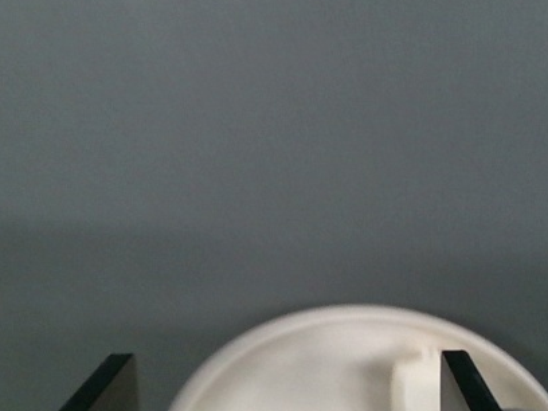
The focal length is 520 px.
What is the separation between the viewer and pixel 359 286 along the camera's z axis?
259 mm

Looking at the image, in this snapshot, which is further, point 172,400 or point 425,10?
point 172,400

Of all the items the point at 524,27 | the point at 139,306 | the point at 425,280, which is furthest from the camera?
the point at 139,306

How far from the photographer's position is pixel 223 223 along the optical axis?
0.265m

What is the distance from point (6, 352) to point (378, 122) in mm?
236

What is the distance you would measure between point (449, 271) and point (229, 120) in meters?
0.130

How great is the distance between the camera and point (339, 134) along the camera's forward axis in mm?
247

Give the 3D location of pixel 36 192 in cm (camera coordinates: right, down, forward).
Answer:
(-12.1, -0.7, 27.9)

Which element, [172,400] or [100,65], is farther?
[172,400]

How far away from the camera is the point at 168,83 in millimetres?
257

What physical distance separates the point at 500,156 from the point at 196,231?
0.153 metres

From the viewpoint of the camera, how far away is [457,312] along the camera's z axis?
0.252 m

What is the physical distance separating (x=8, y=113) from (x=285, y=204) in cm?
14.8

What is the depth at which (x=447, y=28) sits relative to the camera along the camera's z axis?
22.9 cm

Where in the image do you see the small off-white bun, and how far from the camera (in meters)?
(414, 406), 0.260 meters

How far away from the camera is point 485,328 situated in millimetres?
250

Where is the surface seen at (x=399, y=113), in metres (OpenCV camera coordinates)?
(0.059, -0.043, 0.240)

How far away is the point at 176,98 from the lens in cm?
25.7
